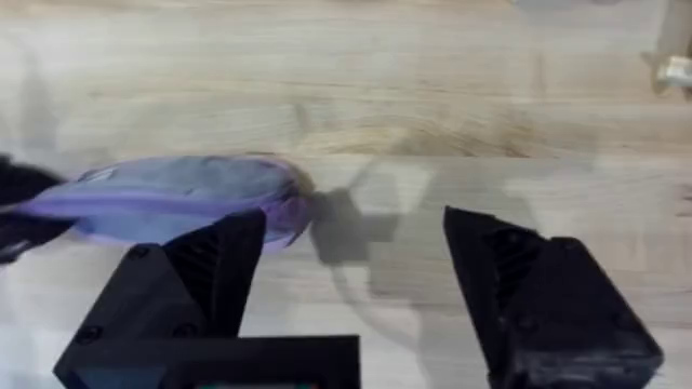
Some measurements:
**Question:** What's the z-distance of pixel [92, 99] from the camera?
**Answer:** From where the picture was taken, pixel [92, 99] is about 387 mm away.

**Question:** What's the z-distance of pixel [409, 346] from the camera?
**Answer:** From where the picture was taken, pixel [409, 346] is about 349 mm away.

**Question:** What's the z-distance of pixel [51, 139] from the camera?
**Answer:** From where the picture was taken, pixel [51, 139] is about 392 mm away.

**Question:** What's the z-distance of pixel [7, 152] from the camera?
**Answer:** From where the picture was taken, pixel [7, 152] is about 398 mm away.

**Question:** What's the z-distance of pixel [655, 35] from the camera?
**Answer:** From where the picture was taken, pixel [655, 35] is about 324 mm away.

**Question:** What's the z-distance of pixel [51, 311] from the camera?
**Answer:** From where the picture was taken, pixel [51, 311] is about 391 mm away.

